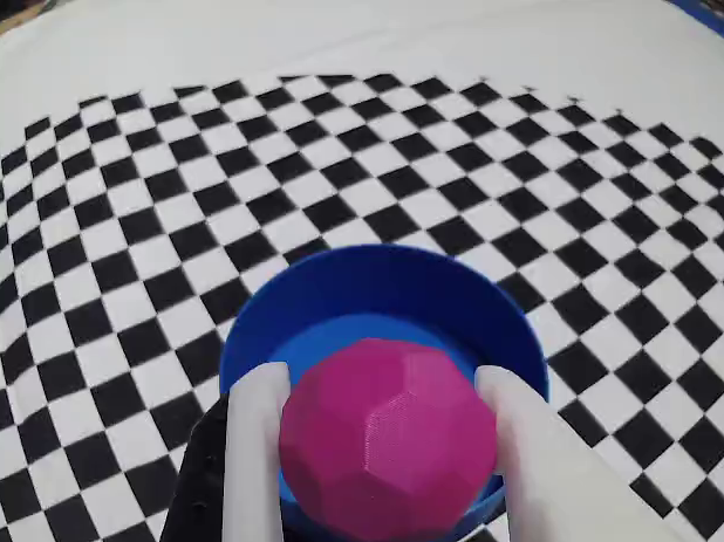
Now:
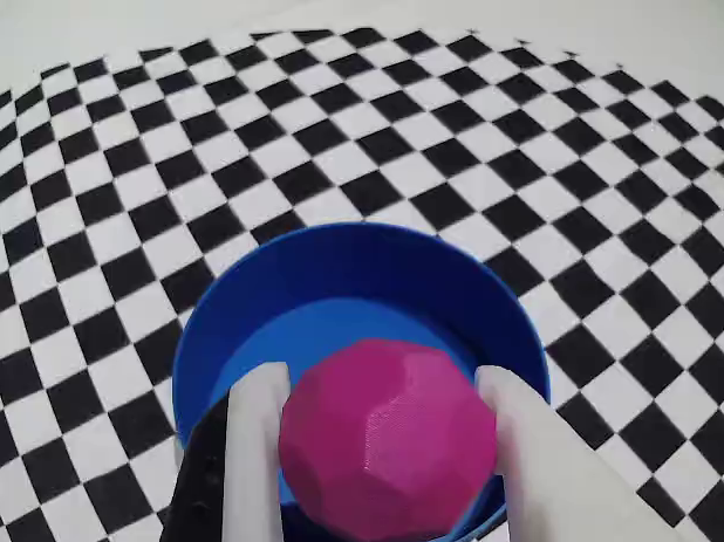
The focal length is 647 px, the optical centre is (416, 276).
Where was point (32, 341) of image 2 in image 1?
[76, 345]
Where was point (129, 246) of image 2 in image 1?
[170, 264]
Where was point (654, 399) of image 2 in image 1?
[644, 406]
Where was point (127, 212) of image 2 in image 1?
[167, 234]
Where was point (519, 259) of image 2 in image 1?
[524, 283]
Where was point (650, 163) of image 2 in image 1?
[645, 199]
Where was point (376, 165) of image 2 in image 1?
[396, 199]
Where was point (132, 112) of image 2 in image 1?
[170, 145]
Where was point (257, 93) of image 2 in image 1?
[286, 131]
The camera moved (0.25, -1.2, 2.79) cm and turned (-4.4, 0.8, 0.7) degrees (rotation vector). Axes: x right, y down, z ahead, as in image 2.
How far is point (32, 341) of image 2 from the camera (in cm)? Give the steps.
In image 1: (76, 345)
Lens distortion: too large to triangulate
Estimated depth ≈ 19.9 cm
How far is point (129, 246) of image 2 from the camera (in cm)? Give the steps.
In image 1: (170, 264)
Lens distortion: too large to triangulate
Estimated depth ≈ 23.0 cm
